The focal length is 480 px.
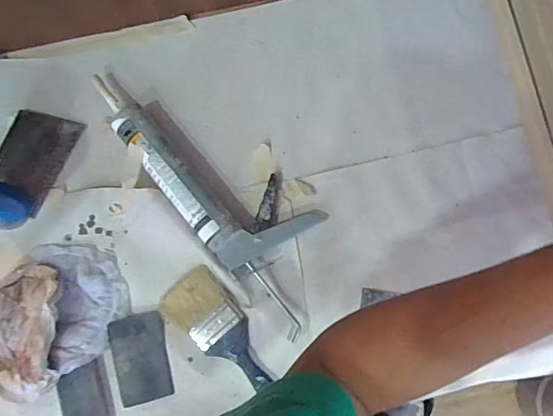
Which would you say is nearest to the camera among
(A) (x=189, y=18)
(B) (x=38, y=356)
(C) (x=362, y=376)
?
(C) (x=362, y=376)

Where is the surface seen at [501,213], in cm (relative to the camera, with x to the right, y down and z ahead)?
(32.4, 0.7, 69.4)

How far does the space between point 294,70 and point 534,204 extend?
15.67 inches

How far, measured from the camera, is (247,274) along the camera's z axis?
675 mm

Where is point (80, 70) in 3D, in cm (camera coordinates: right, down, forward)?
(-30.3, -21.2, 74.4)

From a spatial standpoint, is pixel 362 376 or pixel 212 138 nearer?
pixel 362 376

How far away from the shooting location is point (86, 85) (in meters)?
0.757

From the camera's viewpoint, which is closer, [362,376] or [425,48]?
[362,376]

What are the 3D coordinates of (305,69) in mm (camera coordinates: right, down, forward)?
(44, -208, 724)

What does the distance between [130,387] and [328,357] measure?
0.407 metres

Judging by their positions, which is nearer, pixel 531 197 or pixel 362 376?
pixel 362 376

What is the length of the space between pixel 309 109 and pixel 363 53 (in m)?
0.120

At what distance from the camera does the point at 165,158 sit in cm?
66.6

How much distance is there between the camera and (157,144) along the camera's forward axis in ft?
2.207

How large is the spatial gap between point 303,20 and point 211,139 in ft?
0.751

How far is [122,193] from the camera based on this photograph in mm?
701

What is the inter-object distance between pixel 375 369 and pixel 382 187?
0.382 metres

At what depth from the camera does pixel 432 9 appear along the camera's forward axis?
753 millimetres

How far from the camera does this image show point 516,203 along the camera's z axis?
2.265 feet

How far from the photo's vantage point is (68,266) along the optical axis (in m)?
0.708

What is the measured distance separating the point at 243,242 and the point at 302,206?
10.5cm

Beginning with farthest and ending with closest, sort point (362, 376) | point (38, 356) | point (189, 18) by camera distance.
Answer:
point (189, 18)
point (38, 356)
point (362, 376)

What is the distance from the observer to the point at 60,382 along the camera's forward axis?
26.70 inches
